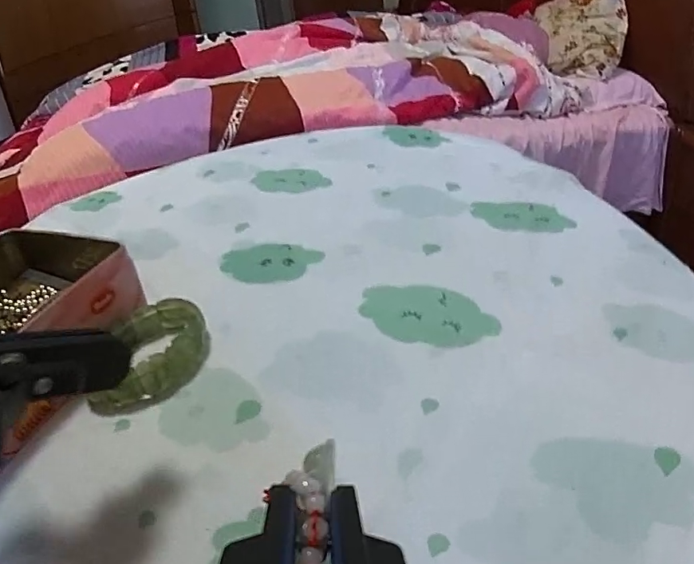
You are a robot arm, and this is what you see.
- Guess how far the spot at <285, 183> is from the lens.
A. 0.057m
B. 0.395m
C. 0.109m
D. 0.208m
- B
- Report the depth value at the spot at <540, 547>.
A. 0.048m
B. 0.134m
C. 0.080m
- B
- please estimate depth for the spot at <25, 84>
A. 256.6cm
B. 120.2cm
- A
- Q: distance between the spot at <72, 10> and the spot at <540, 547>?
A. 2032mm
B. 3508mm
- B
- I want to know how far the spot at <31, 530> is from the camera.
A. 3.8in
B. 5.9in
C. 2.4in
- B
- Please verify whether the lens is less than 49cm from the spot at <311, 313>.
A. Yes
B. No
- A
